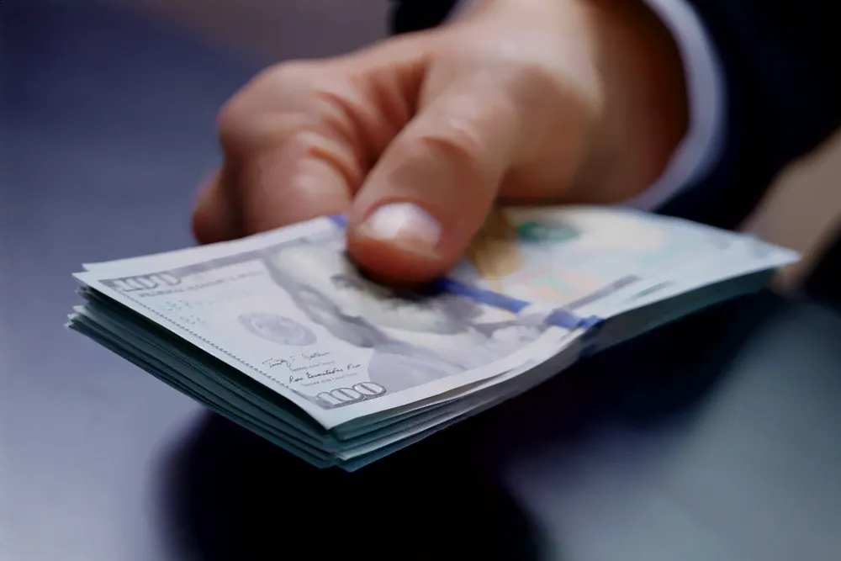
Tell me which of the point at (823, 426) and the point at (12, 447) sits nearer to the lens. the point at (12, 447)
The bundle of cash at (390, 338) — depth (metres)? approx. 0.207 m
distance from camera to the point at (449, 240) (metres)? approx. 0.232 m
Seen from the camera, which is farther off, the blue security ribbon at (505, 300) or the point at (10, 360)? the blue security ribbon at (505, 300)
